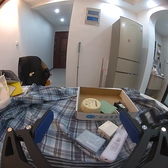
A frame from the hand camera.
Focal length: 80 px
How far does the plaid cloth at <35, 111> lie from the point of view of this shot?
0.258 m

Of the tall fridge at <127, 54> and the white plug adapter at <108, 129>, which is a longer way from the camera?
The tall fridge

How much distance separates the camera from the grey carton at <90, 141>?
0.160 m

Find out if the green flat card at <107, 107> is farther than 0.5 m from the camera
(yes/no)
No

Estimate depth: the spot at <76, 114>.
0.242 m

